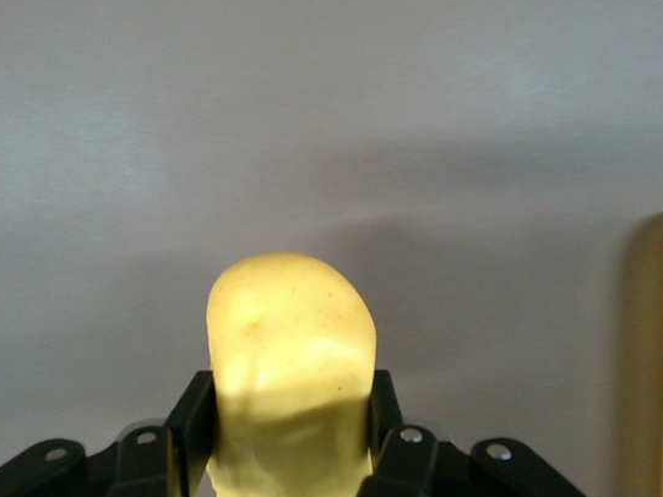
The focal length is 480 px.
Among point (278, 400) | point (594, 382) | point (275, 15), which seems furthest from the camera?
point (594, 382)

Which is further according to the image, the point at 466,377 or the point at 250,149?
the point at 466,377

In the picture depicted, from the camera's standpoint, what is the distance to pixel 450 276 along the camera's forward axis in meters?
0.271

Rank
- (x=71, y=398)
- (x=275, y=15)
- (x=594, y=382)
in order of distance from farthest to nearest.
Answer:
(x=594, y=382) → (x=71, y=398) → (x=275, y=15)

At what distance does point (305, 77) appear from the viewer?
0.812 feet

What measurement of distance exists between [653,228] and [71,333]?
336 mm

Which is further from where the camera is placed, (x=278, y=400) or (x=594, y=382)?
(x=594, y=382)

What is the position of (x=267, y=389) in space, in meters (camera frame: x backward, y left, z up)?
(-0.127, 0.017, -0.038)

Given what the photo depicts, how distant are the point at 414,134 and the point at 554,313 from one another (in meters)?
0.134

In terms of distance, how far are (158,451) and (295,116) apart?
0.184 metres

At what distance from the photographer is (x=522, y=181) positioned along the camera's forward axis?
0.265m

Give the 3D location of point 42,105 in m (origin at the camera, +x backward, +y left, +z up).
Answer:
(-0.240, 0.150, 0.074)

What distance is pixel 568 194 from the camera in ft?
0.881

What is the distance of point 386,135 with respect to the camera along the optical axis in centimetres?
25.6

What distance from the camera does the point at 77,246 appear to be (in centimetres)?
25.4

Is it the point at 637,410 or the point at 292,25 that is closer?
the point at 292,25

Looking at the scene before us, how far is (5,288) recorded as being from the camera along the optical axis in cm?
25.4

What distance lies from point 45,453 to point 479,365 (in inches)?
9.19

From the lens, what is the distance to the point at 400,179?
0.260m

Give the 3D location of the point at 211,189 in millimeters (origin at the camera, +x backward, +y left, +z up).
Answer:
(-254, 65, 32)

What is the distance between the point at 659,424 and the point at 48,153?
38.2cm

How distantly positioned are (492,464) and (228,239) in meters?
0.186

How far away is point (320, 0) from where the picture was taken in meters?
0.241
